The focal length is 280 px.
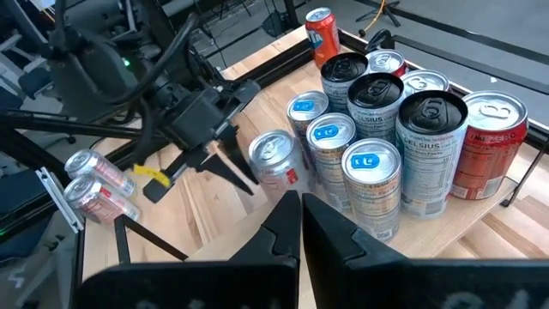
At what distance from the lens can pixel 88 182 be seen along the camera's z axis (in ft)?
1.55

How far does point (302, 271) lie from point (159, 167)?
0.43 m

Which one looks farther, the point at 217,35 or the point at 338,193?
the point at 217,35

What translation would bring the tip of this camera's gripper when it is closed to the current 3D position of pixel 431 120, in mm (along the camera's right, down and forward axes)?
(118, -47, 125)

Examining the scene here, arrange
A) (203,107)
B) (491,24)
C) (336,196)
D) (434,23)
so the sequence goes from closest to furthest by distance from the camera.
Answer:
1. (203,107)
2. (336,196)
3. (491,24)
4. (434,23)

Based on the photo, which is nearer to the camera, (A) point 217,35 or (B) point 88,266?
(B) point 88,266

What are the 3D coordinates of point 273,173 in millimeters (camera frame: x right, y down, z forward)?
(-7, 21, 306)

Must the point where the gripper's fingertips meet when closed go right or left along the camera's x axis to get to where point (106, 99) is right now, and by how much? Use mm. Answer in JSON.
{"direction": "left", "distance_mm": 153}

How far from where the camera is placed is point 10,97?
2360 millimetres

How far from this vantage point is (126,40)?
0.27 metres

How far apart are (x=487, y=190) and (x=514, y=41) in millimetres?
1994

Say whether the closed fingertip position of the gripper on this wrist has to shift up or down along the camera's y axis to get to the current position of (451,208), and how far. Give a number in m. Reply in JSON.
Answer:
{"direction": "down", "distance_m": 0.045}

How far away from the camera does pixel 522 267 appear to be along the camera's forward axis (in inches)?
1.41

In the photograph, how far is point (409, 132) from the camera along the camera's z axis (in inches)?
9.31

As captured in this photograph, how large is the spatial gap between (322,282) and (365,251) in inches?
0.81

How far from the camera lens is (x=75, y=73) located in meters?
0.22

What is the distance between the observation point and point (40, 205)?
25.74 inches

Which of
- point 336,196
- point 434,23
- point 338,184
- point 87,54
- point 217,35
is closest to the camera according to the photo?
point 87,54

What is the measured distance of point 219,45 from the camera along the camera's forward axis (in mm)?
3038

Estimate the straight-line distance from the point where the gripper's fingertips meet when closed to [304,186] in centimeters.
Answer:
23.1

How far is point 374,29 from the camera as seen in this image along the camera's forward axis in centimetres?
227.1

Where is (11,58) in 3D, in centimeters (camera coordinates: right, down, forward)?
(-239.6, -85.8, 246.7)

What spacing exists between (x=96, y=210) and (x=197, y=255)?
8.52 inches

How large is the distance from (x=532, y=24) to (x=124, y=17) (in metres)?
2.39

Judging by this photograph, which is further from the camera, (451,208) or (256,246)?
(451,208)

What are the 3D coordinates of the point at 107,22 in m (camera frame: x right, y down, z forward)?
(-0.168, -0.129, 0.269)

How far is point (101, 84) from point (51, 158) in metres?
0.49
